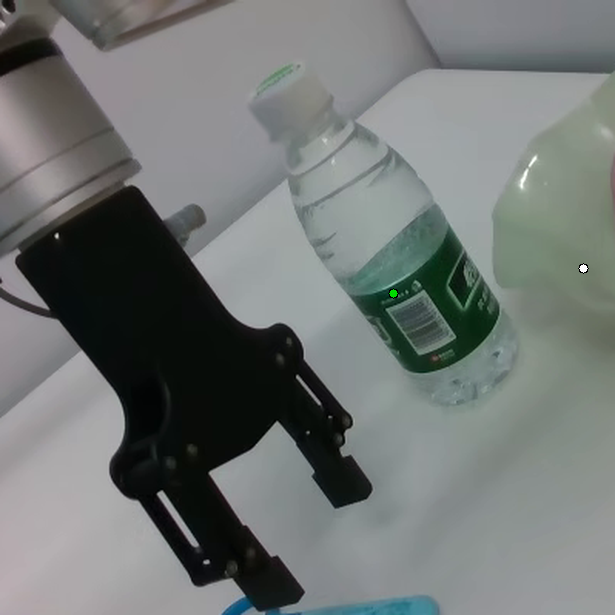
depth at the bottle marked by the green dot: 0.426 m.
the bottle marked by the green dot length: 0.180 m.
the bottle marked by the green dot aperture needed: 0.059 m.
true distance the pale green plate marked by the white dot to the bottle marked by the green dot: 0.108 m.
